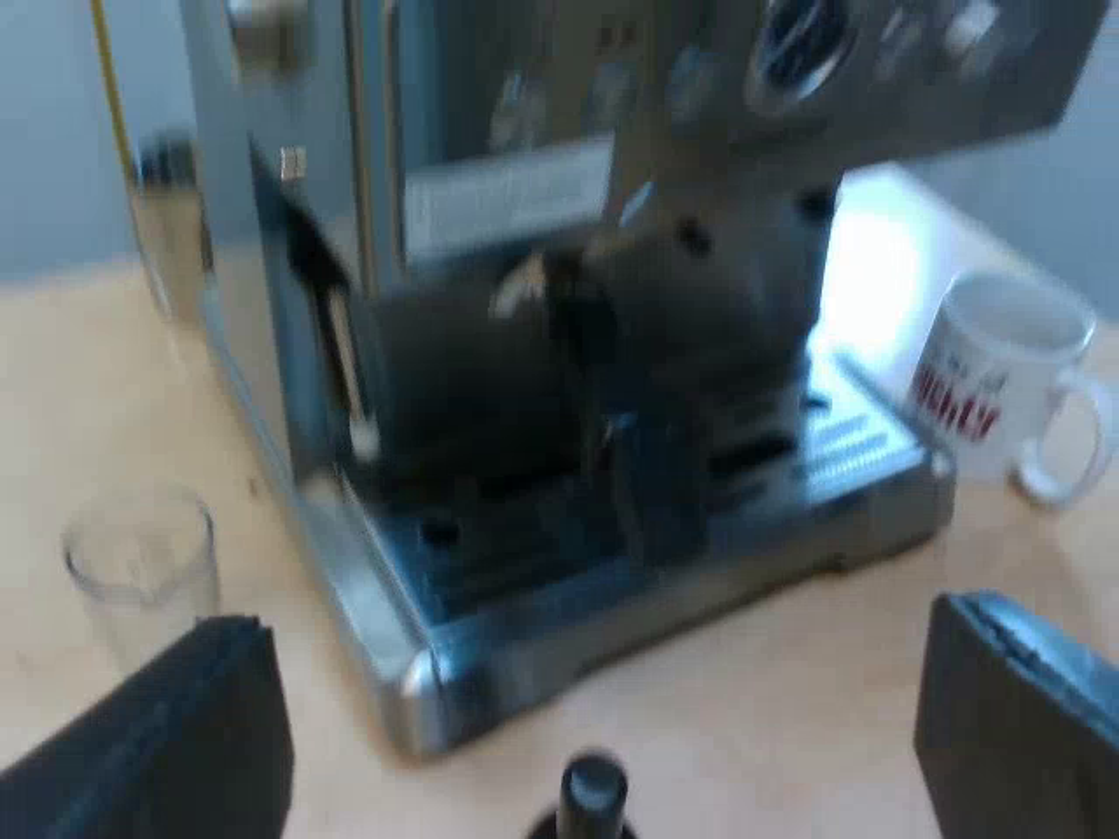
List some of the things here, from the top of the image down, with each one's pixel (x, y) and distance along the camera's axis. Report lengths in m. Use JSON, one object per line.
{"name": "silver espresso machine", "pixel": [511, 306], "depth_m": 0.438}
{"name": "white mug", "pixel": [1002, 353], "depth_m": 0.554}
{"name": "clear glass cup", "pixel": [142, 563], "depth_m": 0.420}

